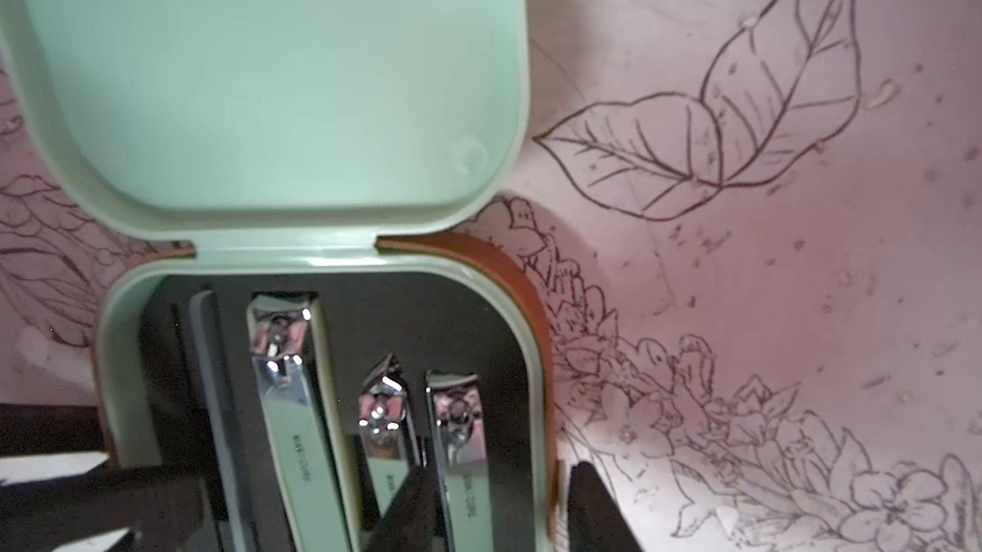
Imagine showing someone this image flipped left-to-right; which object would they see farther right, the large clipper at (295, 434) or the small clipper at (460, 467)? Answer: the large clipper
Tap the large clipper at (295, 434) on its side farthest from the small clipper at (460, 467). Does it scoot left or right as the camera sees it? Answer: right
